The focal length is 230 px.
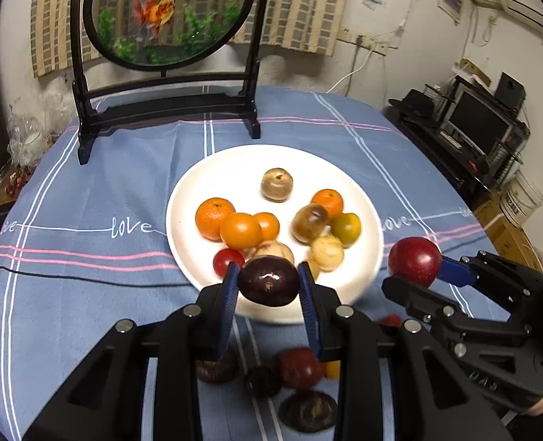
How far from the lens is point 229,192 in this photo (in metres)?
0.298

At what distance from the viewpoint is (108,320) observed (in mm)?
169

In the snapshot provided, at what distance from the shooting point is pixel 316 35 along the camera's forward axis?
0.733 m

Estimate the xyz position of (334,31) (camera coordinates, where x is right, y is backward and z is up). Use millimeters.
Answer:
(277, -705, 799)

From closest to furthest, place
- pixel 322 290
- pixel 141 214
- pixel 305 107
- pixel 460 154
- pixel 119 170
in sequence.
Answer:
pixel 322 290
pixel 141 214
pixel 119 170
pixel 305 107
pixel 460 154

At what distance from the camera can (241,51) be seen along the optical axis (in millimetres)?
820

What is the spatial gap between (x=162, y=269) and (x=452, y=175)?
3.825 feet

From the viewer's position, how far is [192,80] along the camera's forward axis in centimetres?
34.8

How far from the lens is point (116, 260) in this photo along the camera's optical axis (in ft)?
0.695

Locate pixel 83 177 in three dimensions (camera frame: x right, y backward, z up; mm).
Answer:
(-307, -277, 65)

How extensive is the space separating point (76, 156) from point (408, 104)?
55.86 inches

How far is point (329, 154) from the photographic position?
0.401 m

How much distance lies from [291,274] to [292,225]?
15.2cm

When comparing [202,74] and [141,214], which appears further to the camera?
[202,74]

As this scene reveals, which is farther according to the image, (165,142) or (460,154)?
(460,154)

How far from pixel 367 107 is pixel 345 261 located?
1.858 feet

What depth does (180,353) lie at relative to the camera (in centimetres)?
5.7

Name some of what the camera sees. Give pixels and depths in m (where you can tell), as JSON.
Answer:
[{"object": "dark purple plum", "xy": [268, 281], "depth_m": 0.103}, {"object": "white plate", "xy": [193, 204]}]
